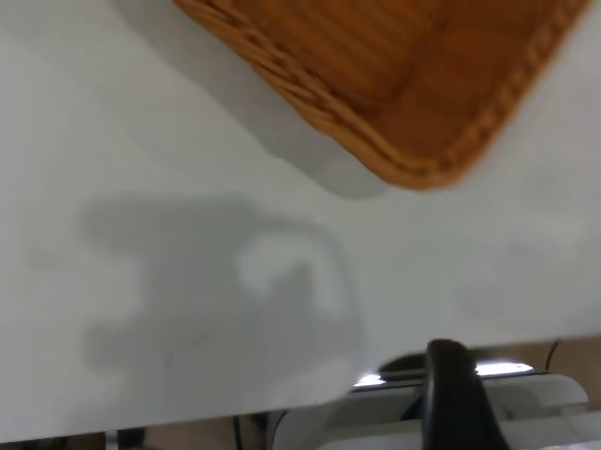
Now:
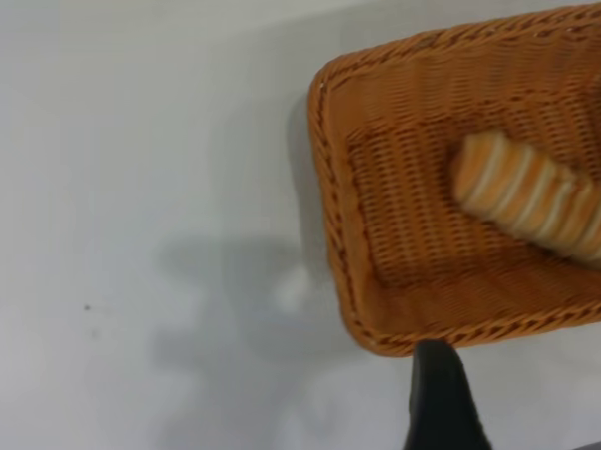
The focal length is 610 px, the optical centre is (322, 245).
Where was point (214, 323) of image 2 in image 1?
[152, 79]
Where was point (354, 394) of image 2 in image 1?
[322, 214]
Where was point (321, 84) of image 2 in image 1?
out of view
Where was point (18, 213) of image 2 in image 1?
out of view
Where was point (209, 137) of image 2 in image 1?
out of view
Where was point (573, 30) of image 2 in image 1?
out of view
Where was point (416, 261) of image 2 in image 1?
[436, 56]
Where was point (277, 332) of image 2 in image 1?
[236, 112]
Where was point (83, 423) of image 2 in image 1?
out of view
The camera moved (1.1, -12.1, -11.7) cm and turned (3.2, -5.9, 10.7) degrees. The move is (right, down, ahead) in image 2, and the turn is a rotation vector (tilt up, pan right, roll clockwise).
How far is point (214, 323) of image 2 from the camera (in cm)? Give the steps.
Same point in image 1: (152, 79)
Lens distortion: small
Corrected for the turn = (152, 79) rotated by (-3.2, 5.9, -10.7) degrees = (196, 146)
Shift in y = 146 − 323 = -177 px
Pixels from centre = 146 − 245 = -99 px
Depth = (focal length × move down − pixels from centre × move ahead) ÷ shift = (610 × (-12.1) − (-99) × (-11.7)) ÷ (-177) = (-7381 − 1158.3) ÷ (-177) = -8539.3 ÷ (-177) = 48.2 cm
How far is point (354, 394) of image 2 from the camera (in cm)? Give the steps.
Same point in image 1: (322, 214)
Lens distortion: small
Corrected for the turn = (322, 214) rotated by (-3.2, 5.9, -10.7) degrees = (382, 243)
Shift in y = 243 − 394 = -151 px
Pixels from centre = 243 − 245 = -2 px
Depth = (focal length × move down − pixels from centre × move ahead) ÷ shift = (610 × (-12.1) − (-2) × (-11.7)) ÷ (-151) = (-7381 − 23.4) ÷ (-151) = -7404.4 ÷ (-151) = 49.0 cm
